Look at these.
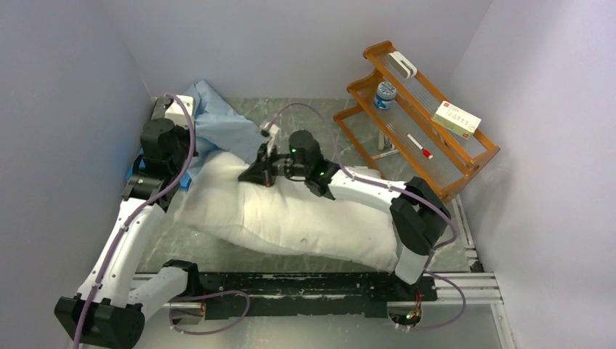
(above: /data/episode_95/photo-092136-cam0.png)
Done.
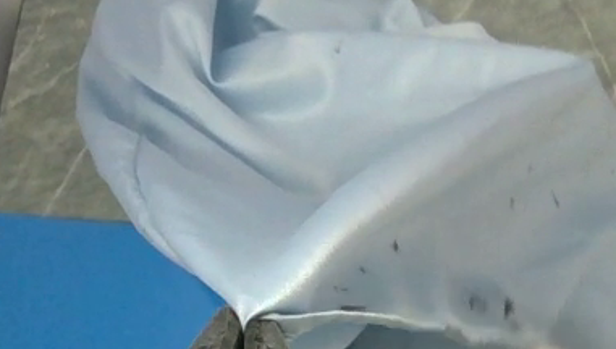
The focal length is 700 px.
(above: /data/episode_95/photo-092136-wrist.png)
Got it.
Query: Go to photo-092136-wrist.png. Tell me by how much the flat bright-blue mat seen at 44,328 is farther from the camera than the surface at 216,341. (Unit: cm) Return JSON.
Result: {"value_cm": 33.3}
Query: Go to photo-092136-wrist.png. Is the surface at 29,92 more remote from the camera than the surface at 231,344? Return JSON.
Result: {"value": true}
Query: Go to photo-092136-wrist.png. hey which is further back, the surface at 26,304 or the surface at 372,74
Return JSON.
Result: {"value": "surface at 26,304"}
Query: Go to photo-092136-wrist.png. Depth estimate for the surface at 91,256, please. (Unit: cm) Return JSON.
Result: {"value_cm": 47.0}
